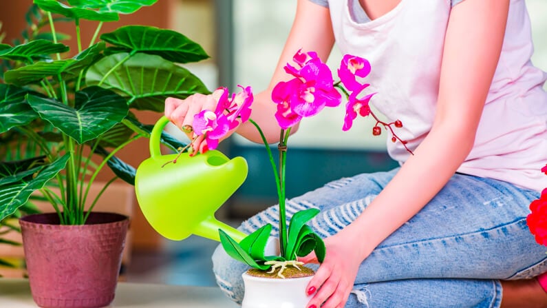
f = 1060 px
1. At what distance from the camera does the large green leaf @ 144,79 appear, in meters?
About 2.78 m
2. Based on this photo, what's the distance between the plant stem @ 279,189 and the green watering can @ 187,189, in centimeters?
About 18 cm
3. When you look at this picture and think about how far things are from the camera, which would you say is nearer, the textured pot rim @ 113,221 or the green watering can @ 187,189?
The green watering can
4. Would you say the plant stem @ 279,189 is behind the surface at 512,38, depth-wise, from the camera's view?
No
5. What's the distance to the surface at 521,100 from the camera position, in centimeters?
About 259 cm
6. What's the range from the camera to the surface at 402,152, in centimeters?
About 278 cm
